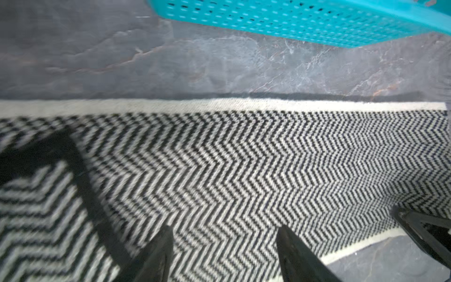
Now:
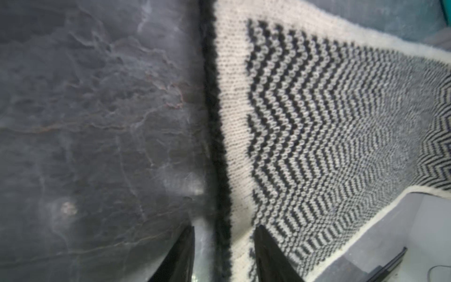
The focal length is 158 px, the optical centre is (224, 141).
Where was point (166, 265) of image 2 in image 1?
on the gripper
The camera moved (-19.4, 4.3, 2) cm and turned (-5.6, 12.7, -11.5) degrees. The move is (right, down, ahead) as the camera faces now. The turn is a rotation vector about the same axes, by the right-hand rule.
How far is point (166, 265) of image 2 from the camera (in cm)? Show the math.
In image 1: it moves with the camera, so can't triangulate
Depth ≈ 6.2 cm
